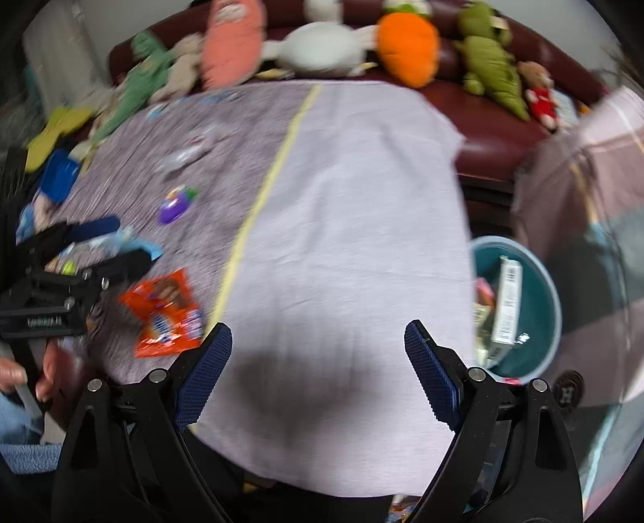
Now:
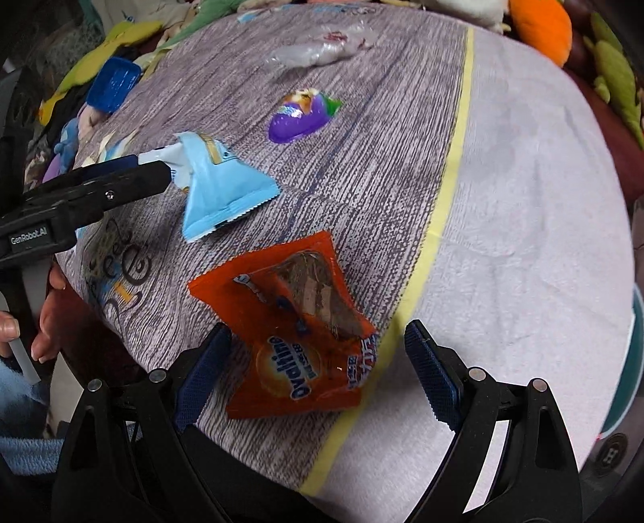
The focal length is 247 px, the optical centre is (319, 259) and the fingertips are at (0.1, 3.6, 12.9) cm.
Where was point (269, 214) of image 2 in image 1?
[156, 267]
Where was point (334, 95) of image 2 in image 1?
[195, 185]
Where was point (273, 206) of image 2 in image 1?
[158, 262]
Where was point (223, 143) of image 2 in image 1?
[136, 229]
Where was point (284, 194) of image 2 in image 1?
[164, 254]
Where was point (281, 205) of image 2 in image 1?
[162, 260]
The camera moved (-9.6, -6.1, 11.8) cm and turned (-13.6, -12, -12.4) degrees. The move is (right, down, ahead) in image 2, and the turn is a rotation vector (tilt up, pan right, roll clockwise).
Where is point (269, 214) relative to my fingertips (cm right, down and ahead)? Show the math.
Match in image 1: (156, 267)
Lens distortion: too large to triangulate
Depth by eye: about 16.1 cm
Right of the camera = (x - centre x) * depth / focal length = (269 - 319) * 16.1 / 247 = -3.3 cm
Down from the camera = (y - centre y) * depth / focal length = (214 - 259) * 16.1 / 247 = -2.9 cm
Offset = (right, down, depth) - fingertips = (-3.3, -2.9, 16.1) - (0.1, 3.6, 12.9) = (-3.4, -6.5, 3.2) cm
Between the fingers? no
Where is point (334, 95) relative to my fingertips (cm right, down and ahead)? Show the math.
Match in image 1: (195, 185)
Lens distortion: too large to triangulate
Depth by eye: about 19.7 cm
Right of the camera: about 1.4 cm
Down from the camera: about -15.6 cm
Offset = (right, down, depth) - fingertips = (1.4, -15.6, 19.7) - (0.1, 3.6, 12.9) = (1.3, -19.2, 6.8) cm
Between the fingers? no
